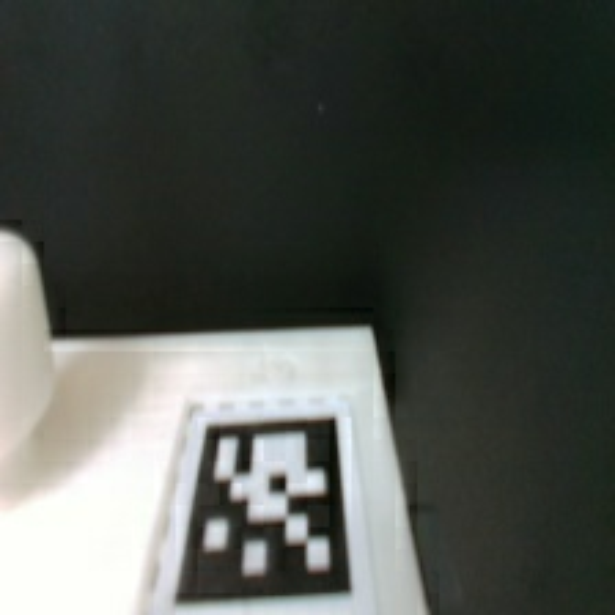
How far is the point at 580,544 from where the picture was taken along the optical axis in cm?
10.7

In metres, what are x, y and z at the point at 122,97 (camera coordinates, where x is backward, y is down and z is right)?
(-0.081, -0.021, -0.035)

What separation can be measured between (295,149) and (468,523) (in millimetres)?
65

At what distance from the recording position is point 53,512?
0.06 metres

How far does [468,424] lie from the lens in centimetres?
9.8

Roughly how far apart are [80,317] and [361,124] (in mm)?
62

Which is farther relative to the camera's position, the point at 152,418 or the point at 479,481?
the point at 479,481

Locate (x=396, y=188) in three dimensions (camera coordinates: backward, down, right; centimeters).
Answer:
(-8.5, -1.3, 1.7)

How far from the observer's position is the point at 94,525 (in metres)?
0.06

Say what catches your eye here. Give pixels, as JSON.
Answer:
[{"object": "black-and-white tag", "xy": [270, 503]}]

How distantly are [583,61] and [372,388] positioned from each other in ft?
0.17

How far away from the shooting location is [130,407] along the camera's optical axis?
2.83 inches

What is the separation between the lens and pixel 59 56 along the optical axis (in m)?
0.08

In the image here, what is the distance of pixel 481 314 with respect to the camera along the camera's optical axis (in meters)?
0.09

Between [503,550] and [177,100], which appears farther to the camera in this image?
[503,550]

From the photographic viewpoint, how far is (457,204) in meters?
0.09

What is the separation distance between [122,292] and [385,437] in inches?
2.24
